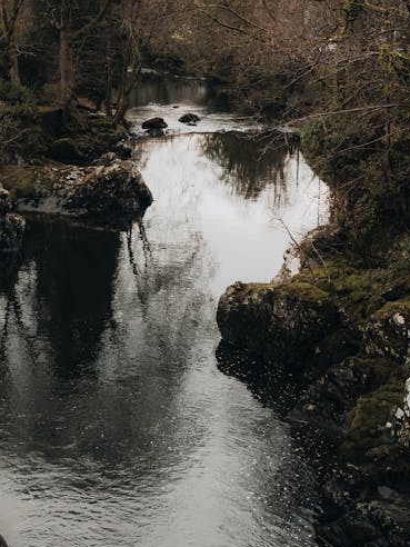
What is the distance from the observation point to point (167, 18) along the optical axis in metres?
44.5

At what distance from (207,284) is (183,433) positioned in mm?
9203

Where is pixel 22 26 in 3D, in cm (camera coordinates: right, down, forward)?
(-1009, -1362, 4408)

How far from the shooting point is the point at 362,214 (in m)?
23.7

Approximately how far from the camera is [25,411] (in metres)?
19.0

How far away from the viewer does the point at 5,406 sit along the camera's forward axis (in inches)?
758

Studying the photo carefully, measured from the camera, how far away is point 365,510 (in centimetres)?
1533

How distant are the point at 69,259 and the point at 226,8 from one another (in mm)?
10575

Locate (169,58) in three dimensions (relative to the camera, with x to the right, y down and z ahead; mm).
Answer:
(-3132, -18904, 70959)

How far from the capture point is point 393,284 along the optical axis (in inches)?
818

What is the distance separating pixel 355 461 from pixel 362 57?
906 cm

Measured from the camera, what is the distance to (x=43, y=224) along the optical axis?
33.5m

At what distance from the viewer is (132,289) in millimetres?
26775

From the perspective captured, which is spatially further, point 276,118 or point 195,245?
point 276,118

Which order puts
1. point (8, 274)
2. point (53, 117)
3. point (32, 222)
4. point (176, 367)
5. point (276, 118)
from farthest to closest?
point (276, 118) → point (53, 117) → point (32, 222) → point (8, 274) → point (176, 367)

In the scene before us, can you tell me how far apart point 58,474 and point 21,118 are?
2577cm

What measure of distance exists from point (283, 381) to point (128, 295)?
7.21m

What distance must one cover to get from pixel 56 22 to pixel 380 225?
83.3ft

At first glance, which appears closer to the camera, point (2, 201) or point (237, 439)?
point (237, 439)

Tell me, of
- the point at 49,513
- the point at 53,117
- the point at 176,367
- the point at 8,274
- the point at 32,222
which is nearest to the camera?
the point at 49,513

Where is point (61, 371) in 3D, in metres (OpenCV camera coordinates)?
(-3.60, 2.43, 21.05)

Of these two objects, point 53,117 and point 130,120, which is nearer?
point 53,117

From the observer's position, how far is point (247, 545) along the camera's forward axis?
1505 cm
